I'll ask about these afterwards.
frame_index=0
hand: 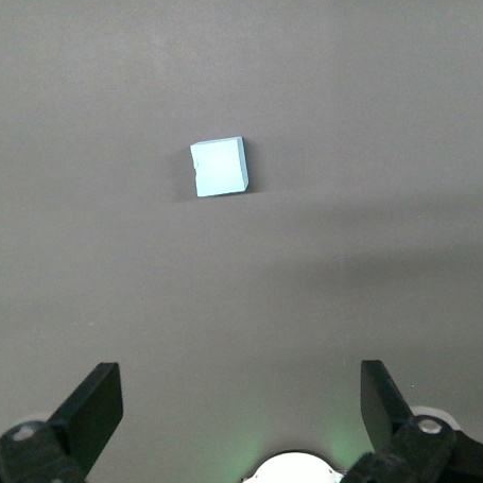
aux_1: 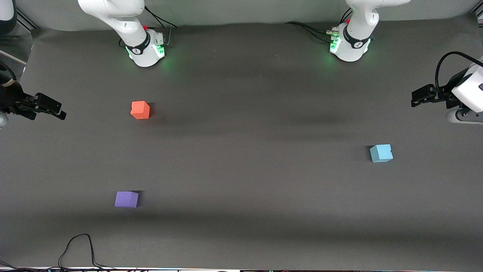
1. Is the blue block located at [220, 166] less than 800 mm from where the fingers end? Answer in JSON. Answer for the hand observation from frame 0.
{"estimate": true}
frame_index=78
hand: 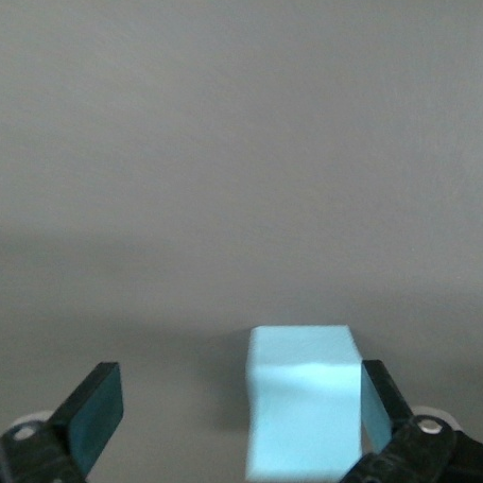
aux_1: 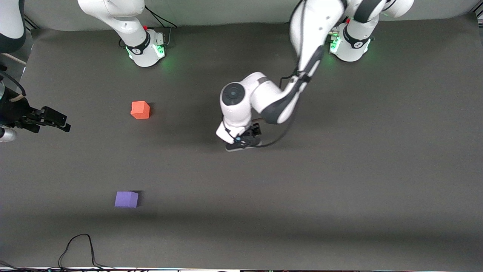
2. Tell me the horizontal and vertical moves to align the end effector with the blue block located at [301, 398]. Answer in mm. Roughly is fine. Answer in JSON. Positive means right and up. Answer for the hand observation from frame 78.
{"right_mm": 27, "up_mm": -28}
